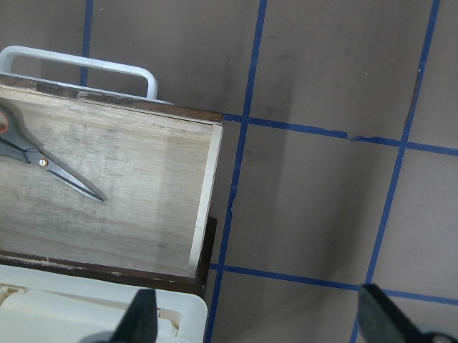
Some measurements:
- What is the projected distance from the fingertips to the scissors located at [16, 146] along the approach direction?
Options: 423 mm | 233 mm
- 233 mm
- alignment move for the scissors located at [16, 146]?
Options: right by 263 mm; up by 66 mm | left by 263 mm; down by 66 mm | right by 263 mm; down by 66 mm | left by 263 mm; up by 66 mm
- left by 263 mm; up by 66 mm
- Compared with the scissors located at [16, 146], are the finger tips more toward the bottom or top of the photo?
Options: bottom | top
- bottom
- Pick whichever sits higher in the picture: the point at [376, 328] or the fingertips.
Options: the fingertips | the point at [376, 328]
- the fingertips
